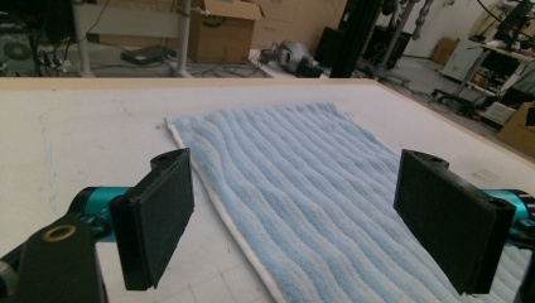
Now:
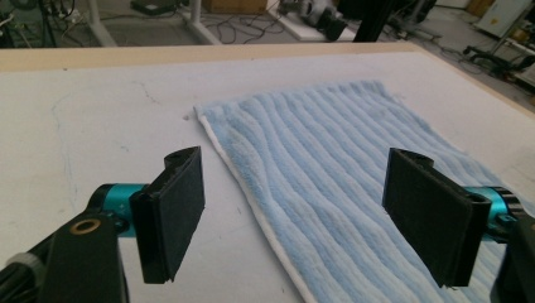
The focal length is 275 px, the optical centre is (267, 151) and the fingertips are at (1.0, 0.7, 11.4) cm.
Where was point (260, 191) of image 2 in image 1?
[215, 177]
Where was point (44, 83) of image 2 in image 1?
[35, 100]
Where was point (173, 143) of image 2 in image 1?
[144, 145]
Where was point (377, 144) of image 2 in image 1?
[326, 149]
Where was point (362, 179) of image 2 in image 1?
[308, 173]
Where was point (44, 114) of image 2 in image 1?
[32, 121]
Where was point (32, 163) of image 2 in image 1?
[18, 155]
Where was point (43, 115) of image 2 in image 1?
[31, 122]
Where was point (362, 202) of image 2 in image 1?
[306, 189]
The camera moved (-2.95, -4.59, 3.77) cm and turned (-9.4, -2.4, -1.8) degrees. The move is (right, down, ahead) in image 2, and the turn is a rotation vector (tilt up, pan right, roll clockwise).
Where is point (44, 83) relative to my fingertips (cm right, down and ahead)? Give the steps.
Same point in image 1: (35, 100)
Lens distortion: small
Without the rotation = (35, 100) rotated by (9.4, 2.4, 1.8) degrees = (46, 47)
Parallax in y = 47 − 83 = -36 px
Pixels from centre = 47 − 151 = -104 px
Depth = (focal length × move down − pixels from centre × move ahead) / parallax = (275 × (-4.59) − (-104) × 3.77) / (-36) = (-1262.25 − (-392.08)) / (-36) = -870.17 / (-36) = 24.2 cm
Right of the camera ≈ -19.9 cm
Down from the camera ≈ -6.0 cm
From the fingertips = (right, down, depth) − fingertips = (-19.9, -6.0, 24.2) − (1.0, 0.7, 11.4) = (-20.9, -6.7, 12.8) cm
If I closed now, would that point be between the fingertips? no
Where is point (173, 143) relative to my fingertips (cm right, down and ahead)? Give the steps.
Same point in image 1: (144, 145)
Lens distortion: small
Without the rotation = (144, 145) rotated by (9.4, 2.4, 1.8) degrees = (156, 96)
Parallax in y = 96 − 143 = -47 px
Pixels from centre = 96 − 151 = -55 px
Depth = (focal length × move down − pixels from centre × move ahead) / parallax = (275 × (-4.59) − (-55) × 3.77) / (-47) = (-1262.25 − (-207.35)) / (-47) = -1054.9 / (-47) = 22.4 cm
Right of the camera = (x − centre x) × depth / focal length = (173 − 267) × 22.4 / 275 = -7.7 cm
Down from the camera = (y − centre y) × depth / focal length = (143 − 151) × 22.4 / 275 = -0.7 cm
From the fingertips = (right, down, depth) − fingertips = (-7.7, -0.7, 22.4) − (1.0, 0.7, 11.4) = (-8.7, -1.4, 11.0) cm
If I closed now, would that point be between the fingertips? no
